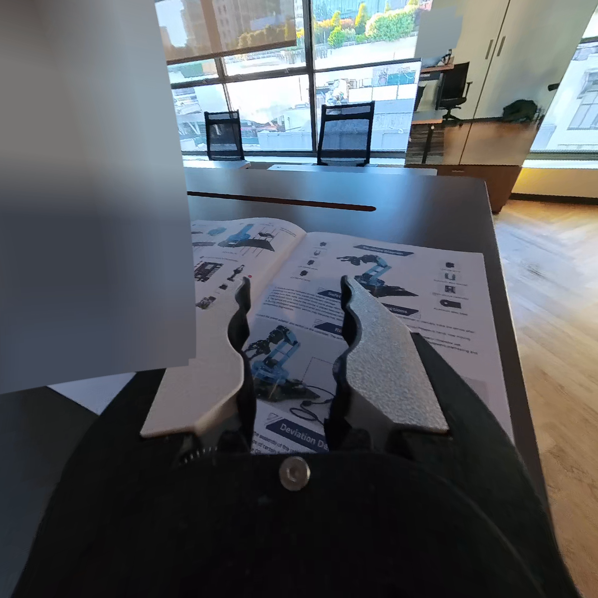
Has the surface at (548, 507) got more than 300 mm of space between it and the camera? Return a boolean.
Answer: False
Let me know how far beyond the surface at (509, 424) the surface at (415, 127) sits along the viewing direction.
Answer: Approx. 2173 mm.
What's the camera's distance to the surface at (479, 106)?
Answer: Approx. 2021 mm.
